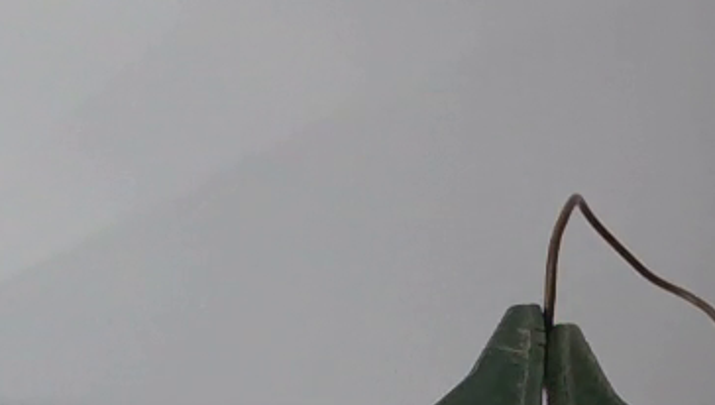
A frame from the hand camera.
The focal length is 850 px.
**Range to the point at (372, 315)? No need to be exact.**
Roughly 509mm.

**Range to the point at (382, 289)? No need to be exact.**
Roughly 503mm.

**Range to the point at (627, 284)? No need to be exact.**
Roughly 446mm.

